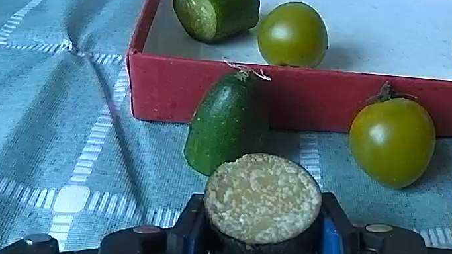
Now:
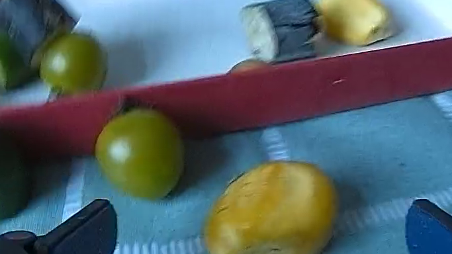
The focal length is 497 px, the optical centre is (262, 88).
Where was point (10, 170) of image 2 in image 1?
[262, 130]
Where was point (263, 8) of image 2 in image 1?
out of view
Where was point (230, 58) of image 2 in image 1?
[435, 66]
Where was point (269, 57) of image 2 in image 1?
out of view
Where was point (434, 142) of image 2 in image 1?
out of view
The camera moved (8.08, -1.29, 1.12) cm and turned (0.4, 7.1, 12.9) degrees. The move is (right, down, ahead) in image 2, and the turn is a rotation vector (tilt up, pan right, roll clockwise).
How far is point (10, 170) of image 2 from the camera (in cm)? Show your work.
In image 1: (262, 130)
Lens distortion: too large to triangulate
Depth ≈ 17.8 cm
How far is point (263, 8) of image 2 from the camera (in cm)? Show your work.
In image 1: out of view, so can't triangulate
Depth ≈ 26.1 cm
